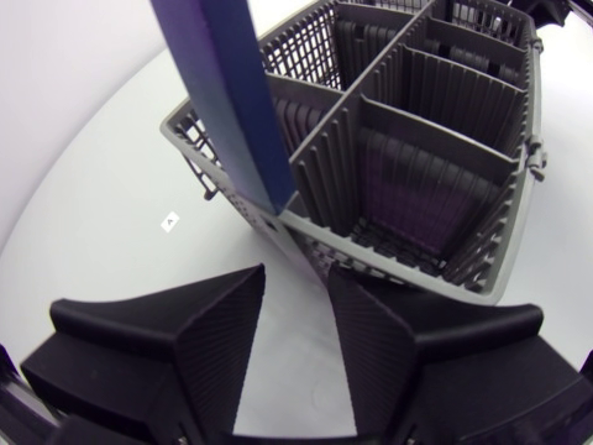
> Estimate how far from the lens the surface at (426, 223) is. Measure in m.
0.157 m
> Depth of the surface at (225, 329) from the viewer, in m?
0.066 m
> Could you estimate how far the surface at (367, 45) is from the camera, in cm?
18.4 cm
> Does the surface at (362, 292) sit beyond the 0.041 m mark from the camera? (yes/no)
Yes
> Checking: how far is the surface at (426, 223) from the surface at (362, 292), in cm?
10.8 cm
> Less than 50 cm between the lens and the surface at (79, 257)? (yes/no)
Yes
